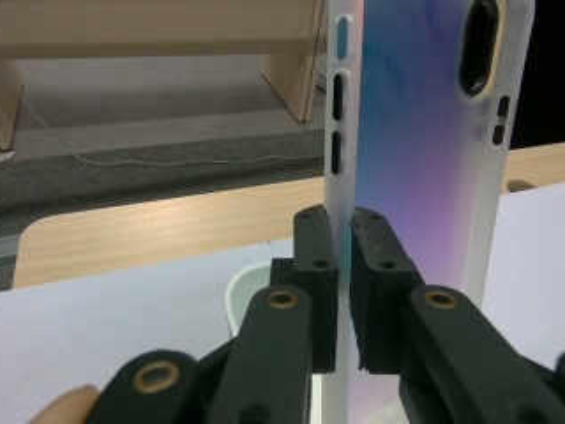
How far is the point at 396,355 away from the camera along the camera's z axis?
0.260 ft

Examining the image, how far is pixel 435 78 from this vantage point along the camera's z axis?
0.15 meters

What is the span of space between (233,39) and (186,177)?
0.56 m

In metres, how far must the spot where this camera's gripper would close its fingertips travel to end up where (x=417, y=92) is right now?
0.07

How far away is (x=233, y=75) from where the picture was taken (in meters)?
2.14

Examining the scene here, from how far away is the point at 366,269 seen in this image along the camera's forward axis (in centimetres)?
8.0

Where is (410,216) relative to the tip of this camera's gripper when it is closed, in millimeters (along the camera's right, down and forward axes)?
(40, -6, 52)

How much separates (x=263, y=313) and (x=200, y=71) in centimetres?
225.1

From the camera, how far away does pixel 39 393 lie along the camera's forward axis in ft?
0.76

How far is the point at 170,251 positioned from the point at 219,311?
0.09 m

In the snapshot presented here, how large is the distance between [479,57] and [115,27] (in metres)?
1.44

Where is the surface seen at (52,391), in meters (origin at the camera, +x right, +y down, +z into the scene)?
(-0.135, 0.105, 0.231)

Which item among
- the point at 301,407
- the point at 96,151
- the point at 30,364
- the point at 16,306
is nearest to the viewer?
the point at 301,407

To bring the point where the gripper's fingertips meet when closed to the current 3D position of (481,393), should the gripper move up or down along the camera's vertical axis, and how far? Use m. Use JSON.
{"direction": "down", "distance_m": 0.016}

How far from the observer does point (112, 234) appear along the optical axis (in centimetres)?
35.1

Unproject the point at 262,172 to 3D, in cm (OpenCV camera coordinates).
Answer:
(-7.8, -15.7, 152.5)

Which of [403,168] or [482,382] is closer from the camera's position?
[482,382]

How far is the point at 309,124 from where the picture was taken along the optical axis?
6.013 ft

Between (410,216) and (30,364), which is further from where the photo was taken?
(30,364)

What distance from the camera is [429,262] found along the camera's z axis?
0.576ft

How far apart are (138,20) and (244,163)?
0.61 metres

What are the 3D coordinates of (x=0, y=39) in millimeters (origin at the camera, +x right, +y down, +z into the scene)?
(-862, -529, 1222)

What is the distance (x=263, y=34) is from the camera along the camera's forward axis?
4.913 feet

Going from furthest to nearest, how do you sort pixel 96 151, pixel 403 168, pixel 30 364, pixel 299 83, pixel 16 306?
pixel 299 83, pixel 96 151, pixel 16 306, pixel 30 364, pixel 403 168

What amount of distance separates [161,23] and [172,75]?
2.382 ft

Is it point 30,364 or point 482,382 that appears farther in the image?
point 30,364

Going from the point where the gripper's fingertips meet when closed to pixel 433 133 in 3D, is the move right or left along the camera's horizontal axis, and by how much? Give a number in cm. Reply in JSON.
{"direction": "right", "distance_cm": 4.7}
